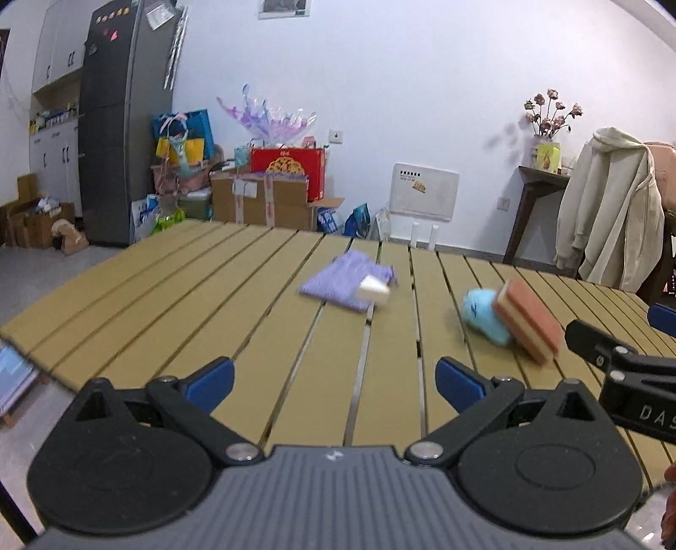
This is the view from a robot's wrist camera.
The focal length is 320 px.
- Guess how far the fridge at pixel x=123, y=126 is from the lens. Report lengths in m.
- 1.460 metres
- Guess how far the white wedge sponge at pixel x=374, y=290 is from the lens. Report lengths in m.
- 0.394 metres
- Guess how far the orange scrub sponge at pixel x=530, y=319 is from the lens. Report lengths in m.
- 0.303 metres
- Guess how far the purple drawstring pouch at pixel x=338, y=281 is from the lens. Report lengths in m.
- 0.437 metres
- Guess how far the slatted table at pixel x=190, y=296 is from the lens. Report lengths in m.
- 0.392 metres
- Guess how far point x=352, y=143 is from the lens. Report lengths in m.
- 1.924 metres
